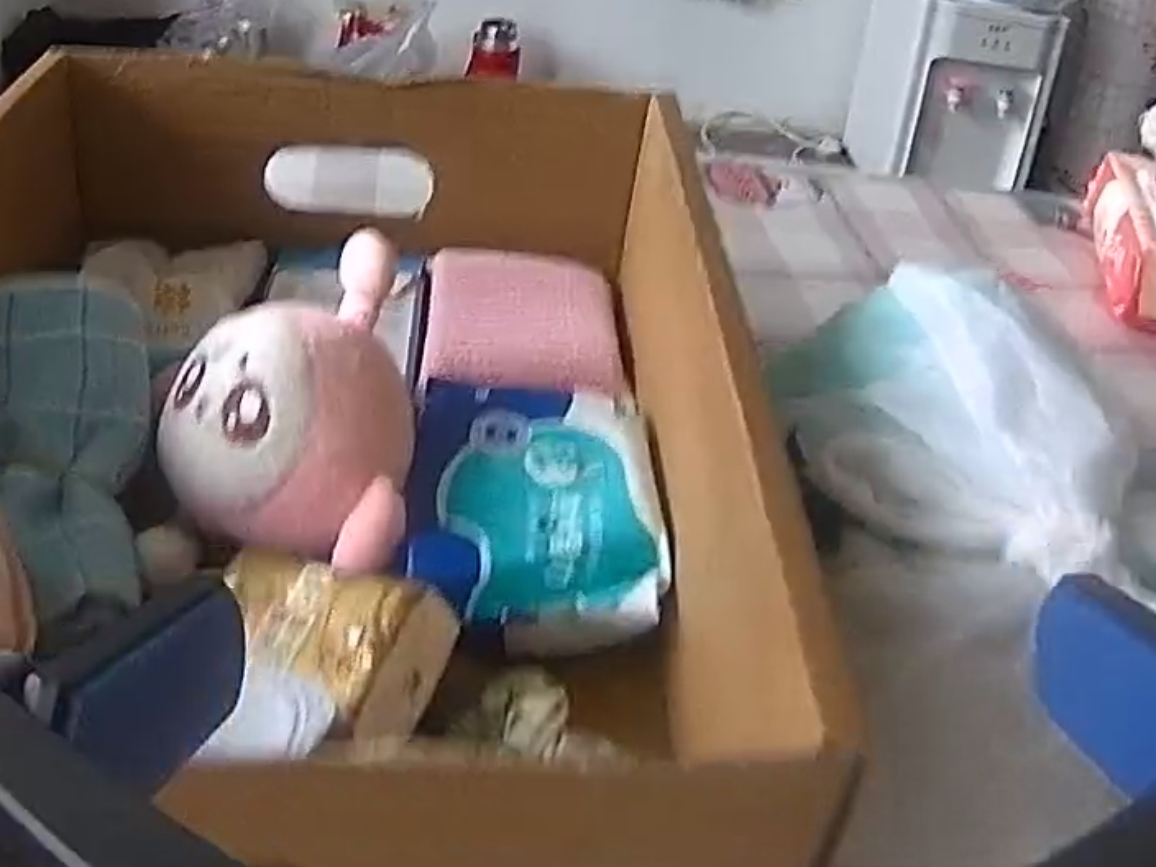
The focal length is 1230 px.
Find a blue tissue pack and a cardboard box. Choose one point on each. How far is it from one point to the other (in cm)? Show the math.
Blue tissue pack: at (532, 488), depth: about 41.7 cm
Cardboard box: at (733, 711), depth: about 31.3 cm
Offset in the image plane: about 7.6 cm
Depth offset = 41.7 - 31.3 = 10.4 cm
Distance = sqrt(offset in the image plane^2 + depth offset^2) = sqrt(7.6^2 + 10.4^2) = 12.9 cm
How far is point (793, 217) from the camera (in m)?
0.78
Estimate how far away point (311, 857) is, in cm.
23.8
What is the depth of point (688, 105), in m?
2.23
